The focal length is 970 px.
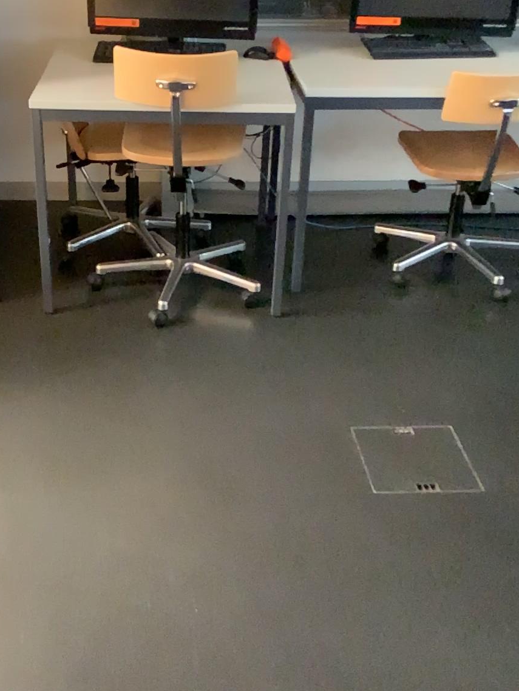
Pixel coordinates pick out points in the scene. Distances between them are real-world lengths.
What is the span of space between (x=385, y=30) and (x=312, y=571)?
208 centimetres

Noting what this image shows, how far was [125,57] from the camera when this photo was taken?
113 inches

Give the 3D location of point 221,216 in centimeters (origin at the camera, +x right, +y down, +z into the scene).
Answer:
(-16, -52, 391)

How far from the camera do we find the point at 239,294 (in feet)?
10.8

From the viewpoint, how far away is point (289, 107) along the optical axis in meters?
2.91

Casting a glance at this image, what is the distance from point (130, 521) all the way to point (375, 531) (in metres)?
0.58

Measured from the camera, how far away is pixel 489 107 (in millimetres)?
3140

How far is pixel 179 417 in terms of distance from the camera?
2700 millimetres

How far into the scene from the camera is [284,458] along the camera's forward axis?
101 inches

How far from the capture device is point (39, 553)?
7.19 ft

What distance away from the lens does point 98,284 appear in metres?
3.36

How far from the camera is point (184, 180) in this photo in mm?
4047

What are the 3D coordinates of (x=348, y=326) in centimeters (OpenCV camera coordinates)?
(29, -7, 322)

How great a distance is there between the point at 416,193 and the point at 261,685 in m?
2.62

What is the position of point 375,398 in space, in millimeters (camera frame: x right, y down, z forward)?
(335, 153, 2845)
